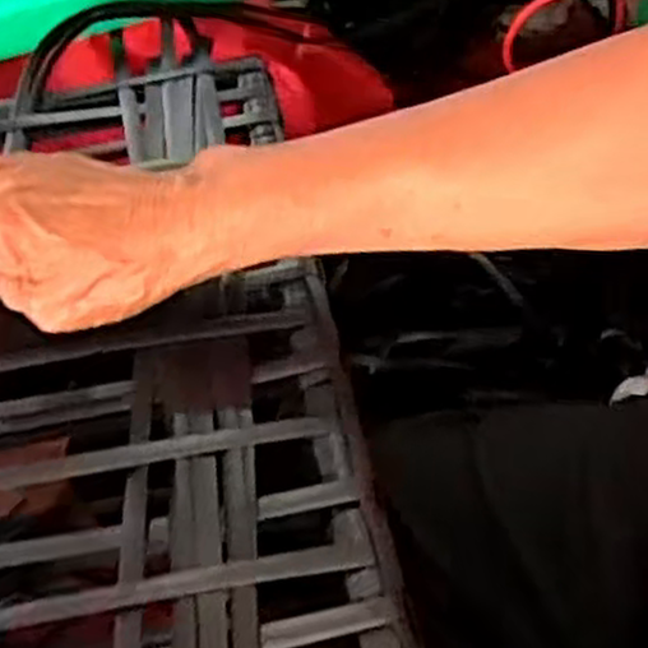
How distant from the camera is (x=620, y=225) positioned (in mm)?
365

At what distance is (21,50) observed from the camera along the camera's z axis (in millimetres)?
587

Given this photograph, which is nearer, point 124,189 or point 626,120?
point 626,120

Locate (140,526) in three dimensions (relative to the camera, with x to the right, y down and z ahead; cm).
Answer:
(-6.4, 7.0, 36.2)

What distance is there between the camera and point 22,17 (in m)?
0.58

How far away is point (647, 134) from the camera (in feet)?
1.11

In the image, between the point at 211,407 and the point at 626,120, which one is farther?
the point at 211,407

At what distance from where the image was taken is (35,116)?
515mm

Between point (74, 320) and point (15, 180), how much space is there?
0.06 m

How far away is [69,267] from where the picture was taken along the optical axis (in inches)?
15.09

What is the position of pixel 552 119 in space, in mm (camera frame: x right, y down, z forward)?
(83, -74, 354)

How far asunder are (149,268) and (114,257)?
0.047 ft

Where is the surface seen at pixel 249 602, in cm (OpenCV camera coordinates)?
(-2.4, 8.9, 33.5)

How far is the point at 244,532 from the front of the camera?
35.6 centimetres

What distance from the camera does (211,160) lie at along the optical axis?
39.6 centimetres

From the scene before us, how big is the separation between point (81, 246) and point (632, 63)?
0.21m

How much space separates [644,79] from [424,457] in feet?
0.90

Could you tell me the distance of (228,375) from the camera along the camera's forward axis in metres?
0.40

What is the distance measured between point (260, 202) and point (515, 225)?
96 millimetres

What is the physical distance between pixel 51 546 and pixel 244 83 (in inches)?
10.82
